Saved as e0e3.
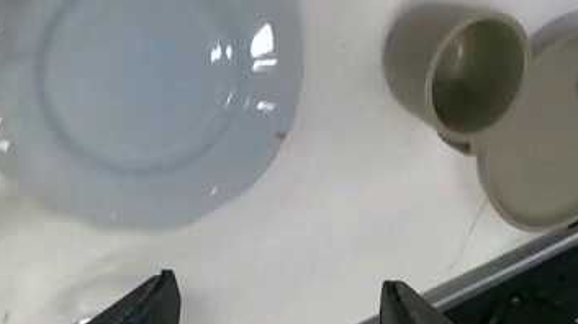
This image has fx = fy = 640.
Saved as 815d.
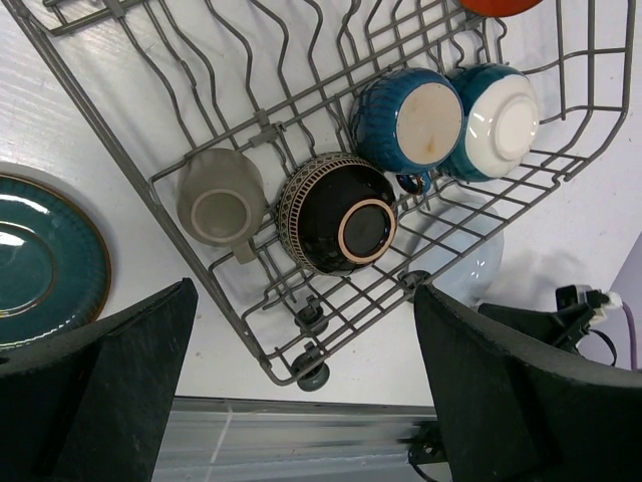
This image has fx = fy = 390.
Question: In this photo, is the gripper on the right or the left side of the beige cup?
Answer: right

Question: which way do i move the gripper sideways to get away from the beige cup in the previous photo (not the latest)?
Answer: left

